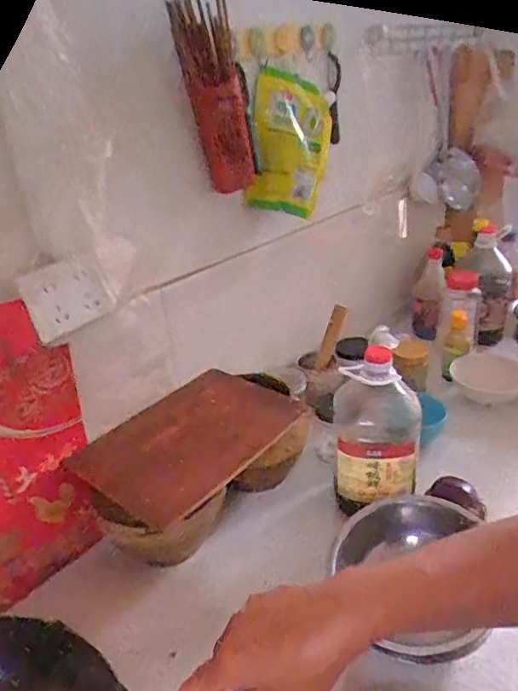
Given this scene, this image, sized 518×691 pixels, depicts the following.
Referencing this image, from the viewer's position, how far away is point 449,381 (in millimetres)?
1144

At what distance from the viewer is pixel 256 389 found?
89.6 cm

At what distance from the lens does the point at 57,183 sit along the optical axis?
674 millimetres

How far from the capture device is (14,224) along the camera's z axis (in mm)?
670

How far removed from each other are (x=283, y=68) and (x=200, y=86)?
18.0cm

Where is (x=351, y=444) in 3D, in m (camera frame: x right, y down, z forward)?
(0.131, 0.141, 0.784)

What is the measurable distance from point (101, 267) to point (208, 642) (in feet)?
1.878

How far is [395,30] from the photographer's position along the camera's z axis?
106.7 cm

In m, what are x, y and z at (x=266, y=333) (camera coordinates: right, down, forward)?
(0.016, -0.026, 1.253)

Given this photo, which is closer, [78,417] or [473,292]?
[78,417]

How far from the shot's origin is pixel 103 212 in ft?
2.386

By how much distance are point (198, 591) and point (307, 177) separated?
0.700 meters

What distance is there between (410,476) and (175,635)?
1.372 ft

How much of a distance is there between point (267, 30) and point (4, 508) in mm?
794

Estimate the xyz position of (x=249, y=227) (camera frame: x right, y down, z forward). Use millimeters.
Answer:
(-18, -222, 1038)

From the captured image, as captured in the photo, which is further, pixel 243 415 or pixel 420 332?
pixel 420 332

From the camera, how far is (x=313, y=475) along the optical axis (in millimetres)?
962

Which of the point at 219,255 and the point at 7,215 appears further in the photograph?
the point at 219,255

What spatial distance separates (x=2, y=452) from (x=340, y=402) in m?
0.514

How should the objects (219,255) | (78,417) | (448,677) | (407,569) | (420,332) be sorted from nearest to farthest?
(407,569)
(448,677)
(78,417)
(219,255)
(420,332)

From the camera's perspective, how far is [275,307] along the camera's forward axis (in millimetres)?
1216

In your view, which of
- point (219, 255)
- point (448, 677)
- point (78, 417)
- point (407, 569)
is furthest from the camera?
point (219, 255)

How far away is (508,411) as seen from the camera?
45.36 inches
